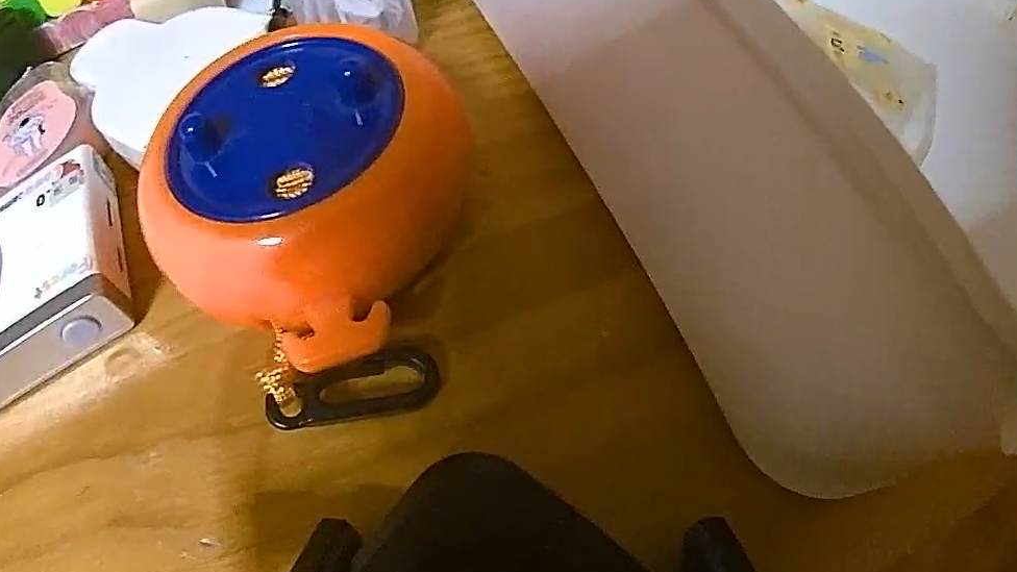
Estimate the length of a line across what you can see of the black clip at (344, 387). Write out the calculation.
Actual span ≈ 3.8 cm
Endpoints: (265, 401), (438, 372)
Span in the image = sqrt((438 - 265)^2 + (401 - 372)^2) = 175 px
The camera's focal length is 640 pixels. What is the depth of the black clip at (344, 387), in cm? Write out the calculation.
Distance = focal length * actual span / span in the image = 640 * 3.8 / 175 = 13.9 cm
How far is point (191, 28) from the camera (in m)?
0.16
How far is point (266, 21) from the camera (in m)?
0.15
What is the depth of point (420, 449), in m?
0.13
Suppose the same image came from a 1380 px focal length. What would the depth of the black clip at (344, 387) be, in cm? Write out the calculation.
Distance = focal length * actual span / span in the image = 1380 * 3.8 / 175 = 30.0 cm
